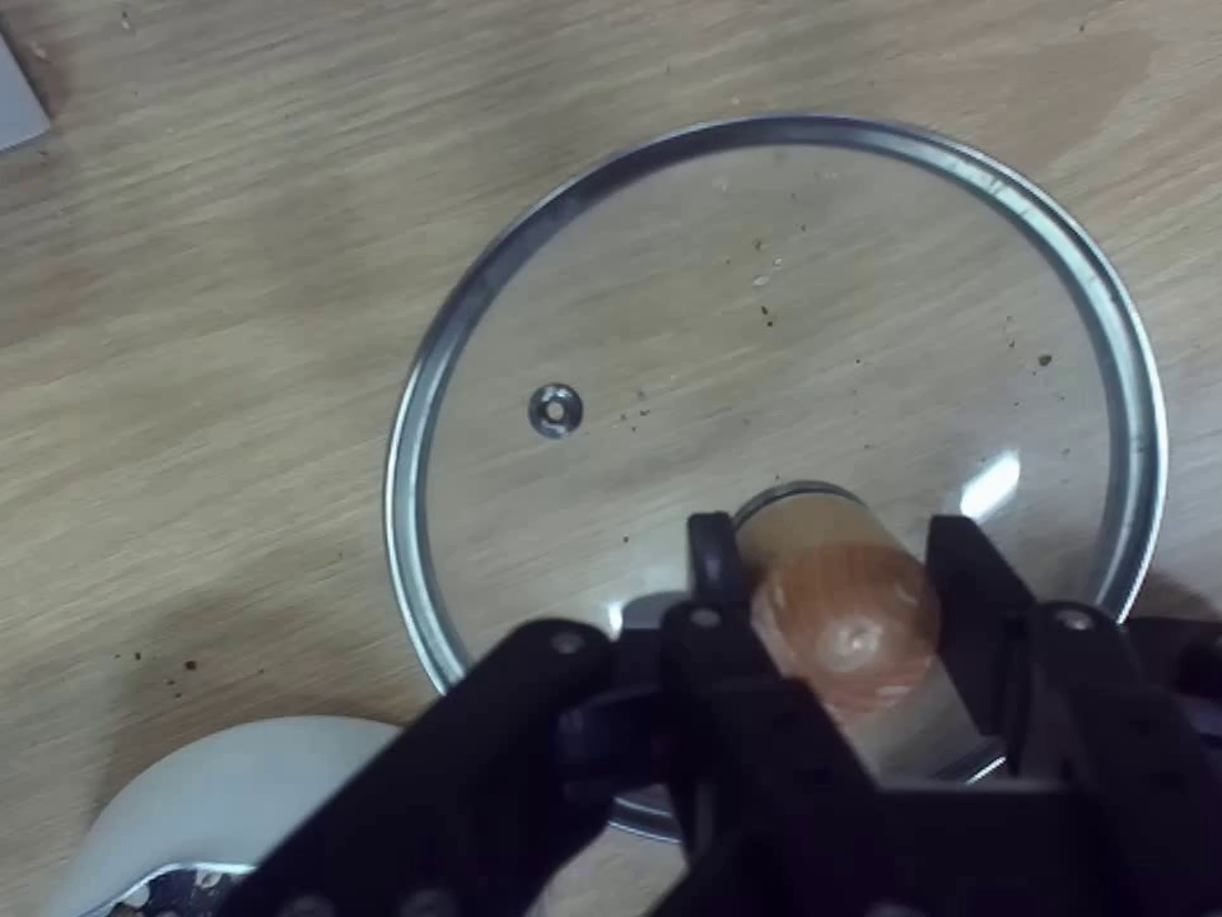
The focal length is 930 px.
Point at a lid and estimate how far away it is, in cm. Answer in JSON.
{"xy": [798, 303], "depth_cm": 29.4}
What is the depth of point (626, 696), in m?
0.117
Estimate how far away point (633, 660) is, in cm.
12.4
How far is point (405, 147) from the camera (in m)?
0.260
